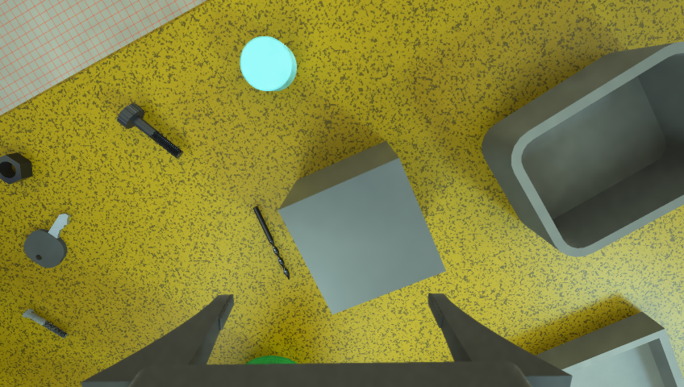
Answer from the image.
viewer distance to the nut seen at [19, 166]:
217 millimeters
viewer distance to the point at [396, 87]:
208 millimeters
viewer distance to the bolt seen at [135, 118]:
207 millimeters
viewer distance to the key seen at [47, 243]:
236 millimeters
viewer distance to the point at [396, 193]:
163 millimeters
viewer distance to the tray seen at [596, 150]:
212 millimeters
